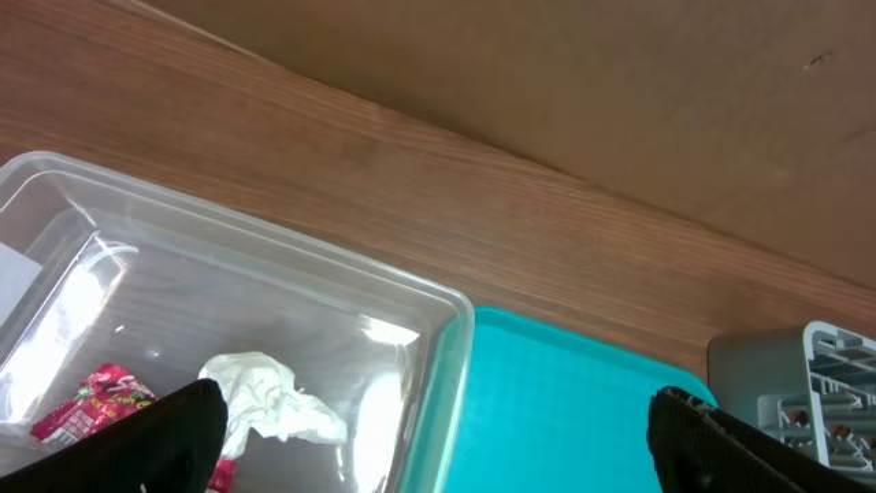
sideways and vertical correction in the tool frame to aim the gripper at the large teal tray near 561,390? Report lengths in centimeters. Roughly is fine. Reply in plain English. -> In the gripper's frame, pointing the fingers straight at the large teal tray near 561,390 calls for a shift of 12 centimeters to the right and 24 centimeters down.
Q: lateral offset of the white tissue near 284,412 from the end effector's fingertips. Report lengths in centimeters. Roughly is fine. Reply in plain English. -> Relative to the jaws, the side-to-side position of the white tissue near 284,412 is 11 centimeters to the left.
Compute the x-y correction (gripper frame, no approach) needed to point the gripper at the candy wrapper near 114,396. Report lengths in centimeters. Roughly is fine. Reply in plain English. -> In the gripper's frame, pointing the fingers straight at the candy wrapper near 114,396 calls for a shift of 22 centimeters to the left and 15 centimeters down.
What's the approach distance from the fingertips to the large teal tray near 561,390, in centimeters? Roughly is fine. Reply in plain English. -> The large teal tray near 561,390 lies ahead of the gripper tips, along the gripper axis, by 25 centimeters.
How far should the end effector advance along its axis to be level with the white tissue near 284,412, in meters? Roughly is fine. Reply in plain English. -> Along the tool axis, the white tissue near 284,412 sits beyond the tool tip by 0.16 meters.
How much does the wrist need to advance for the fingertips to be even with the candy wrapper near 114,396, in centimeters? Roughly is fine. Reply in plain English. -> In the gripper's forward direction, the gap from the tips to the candy wrapper near 114,396 measures 16 centimeters.
